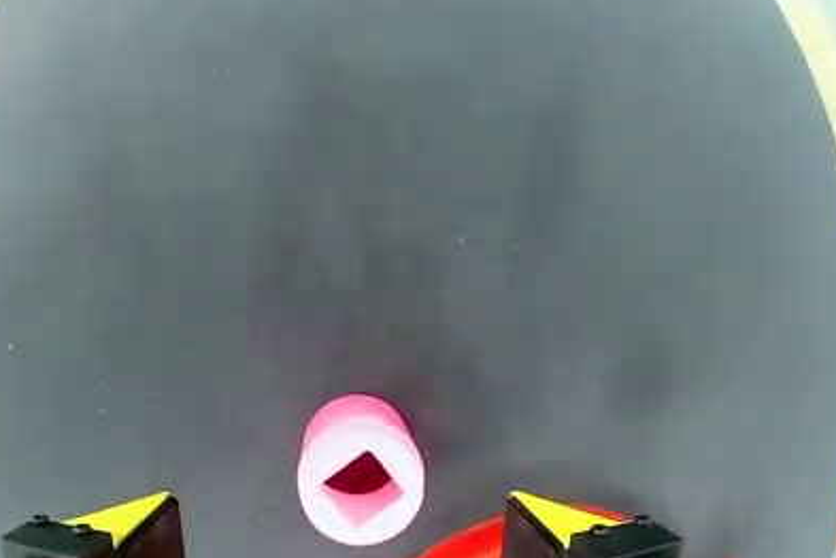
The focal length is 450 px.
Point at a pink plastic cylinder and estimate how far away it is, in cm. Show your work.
Pixel: (362, 473)
Opposite edges: (298, 469), (422, 469)
Apparent span = 422 - 298 = 124 px
Real span ~ 3.3 cm
Depth = focal length * real span / apparent span = 450 * 3.3 / 124 = 12.0 cm
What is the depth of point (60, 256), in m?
0.164
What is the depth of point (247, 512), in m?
0.165
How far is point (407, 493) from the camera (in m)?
0.116
